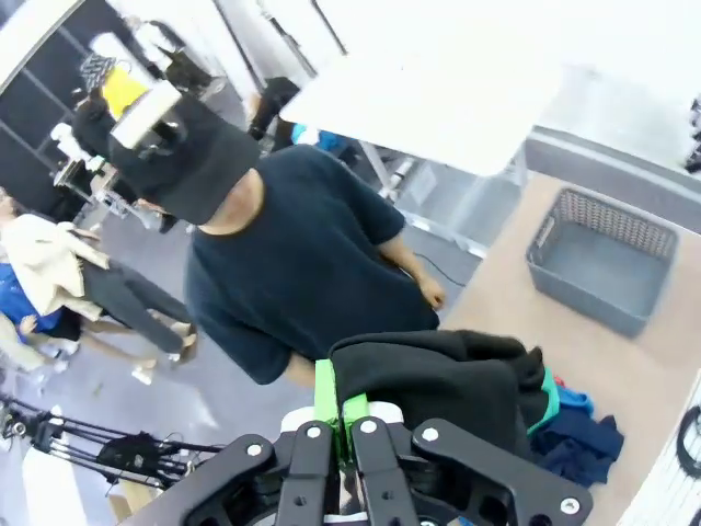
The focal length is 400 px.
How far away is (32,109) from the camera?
4074mm

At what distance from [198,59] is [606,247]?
18.733ft

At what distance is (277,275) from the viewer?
721 mm

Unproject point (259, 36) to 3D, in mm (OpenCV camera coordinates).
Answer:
(-825, -2104, 3121)

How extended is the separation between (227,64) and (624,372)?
4279 millimetres

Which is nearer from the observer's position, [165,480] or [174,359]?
[165,480]

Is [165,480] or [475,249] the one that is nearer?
[165,480]

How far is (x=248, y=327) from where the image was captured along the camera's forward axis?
2.534ft

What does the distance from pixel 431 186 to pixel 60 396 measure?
4.065 meters

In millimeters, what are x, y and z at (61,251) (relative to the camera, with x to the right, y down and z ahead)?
(-1562, -89, 1751)

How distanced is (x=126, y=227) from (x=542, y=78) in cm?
458.3

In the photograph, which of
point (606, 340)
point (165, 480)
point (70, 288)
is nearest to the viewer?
point (606, 340)

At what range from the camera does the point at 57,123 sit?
4.496 m

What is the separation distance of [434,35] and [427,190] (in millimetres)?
961

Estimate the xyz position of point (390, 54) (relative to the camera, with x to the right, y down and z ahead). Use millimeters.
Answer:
(190, -993, 1654)

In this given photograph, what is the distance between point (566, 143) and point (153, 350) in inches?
126.17

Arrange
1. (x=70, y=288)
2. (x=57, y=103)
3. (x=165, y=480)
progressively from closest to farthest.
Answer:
(x=165, y=480) < (x=70, y=288) < (x=57, y=103)

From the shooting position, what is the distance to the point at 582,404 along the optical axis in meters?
0.638

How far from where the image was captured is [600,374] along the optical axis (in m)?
0.685

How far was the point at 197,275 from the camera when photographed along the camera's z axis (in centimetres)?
70.8

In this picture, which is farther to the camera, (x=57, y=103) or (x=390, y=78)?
(x=57, y=103)

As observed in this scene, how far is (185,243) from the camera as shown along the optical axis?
335.7cm

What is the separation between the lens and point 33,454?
58.77 inches
